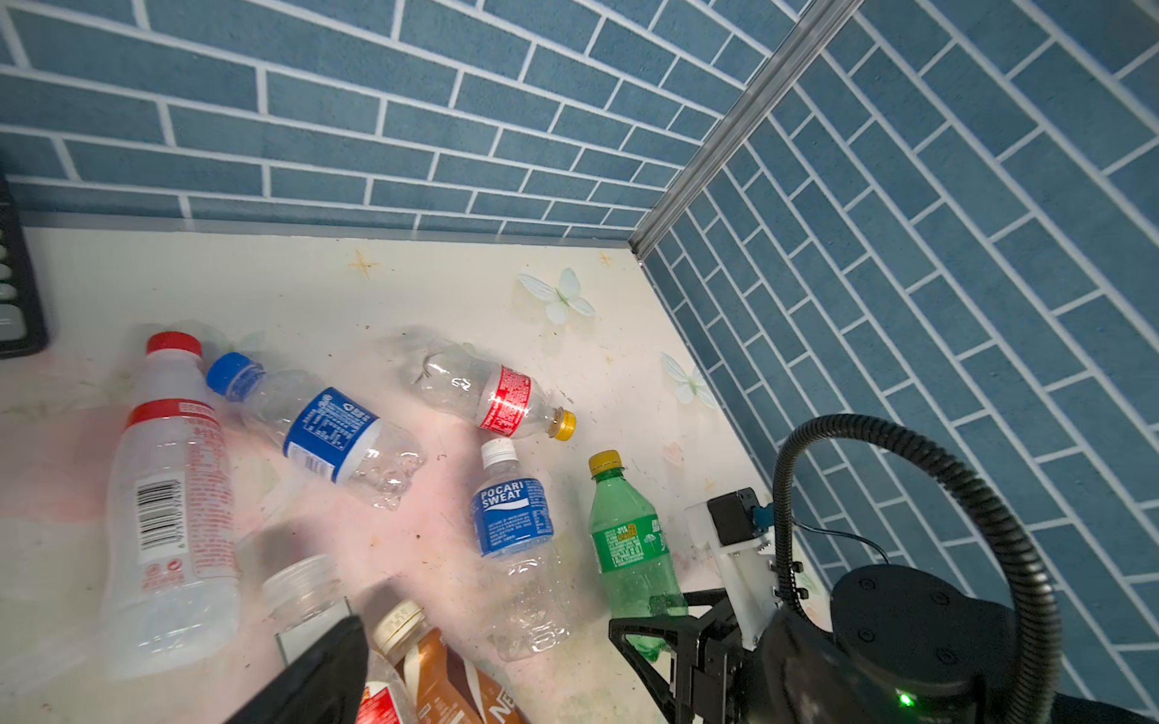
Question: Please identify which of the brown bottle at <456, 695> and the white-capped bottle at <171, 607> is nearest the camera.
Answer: The white-capped bottle.

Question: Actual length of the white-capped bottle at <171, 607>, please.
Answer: 8.1 inches.

